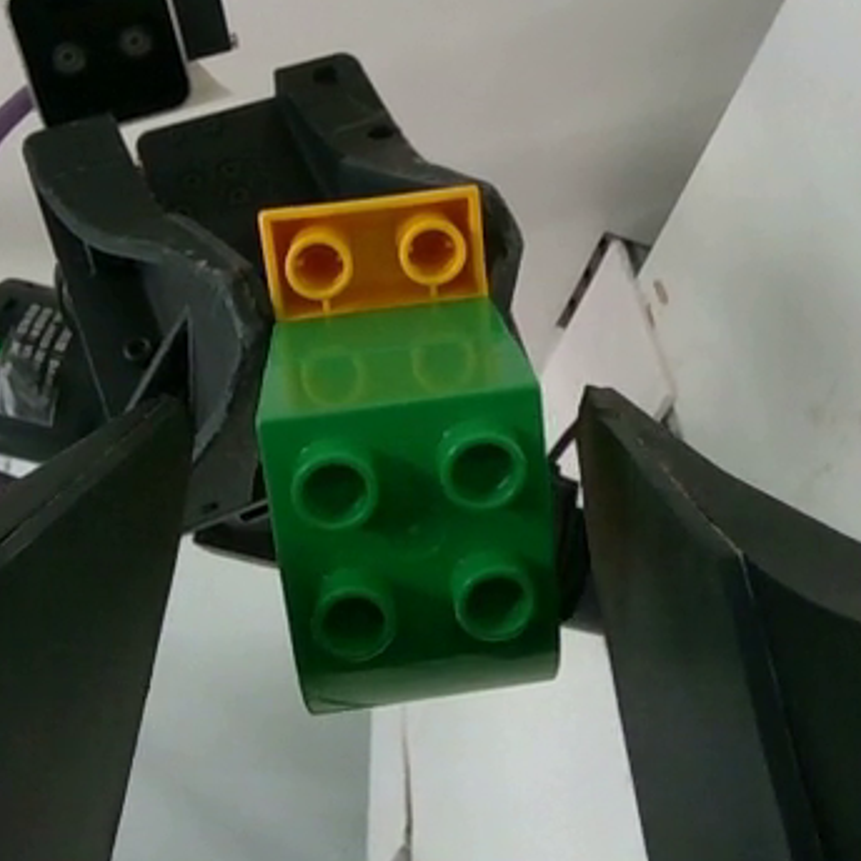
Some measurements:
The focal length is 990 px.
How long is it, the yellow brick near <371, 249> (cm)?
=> Around 3 cm long.
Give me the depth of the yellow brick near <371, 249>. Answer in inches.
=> The camera is 6 in from the yellow brick near <371, 249>.
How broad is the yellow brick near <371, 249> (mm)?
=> It measures about 16 mm.
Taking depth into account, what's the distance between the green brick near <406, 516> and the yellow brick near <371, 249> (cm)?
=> Approximately 4 cm.
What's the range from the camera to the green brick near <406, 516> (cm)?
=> Roughly 12 cm from the viewpoint.
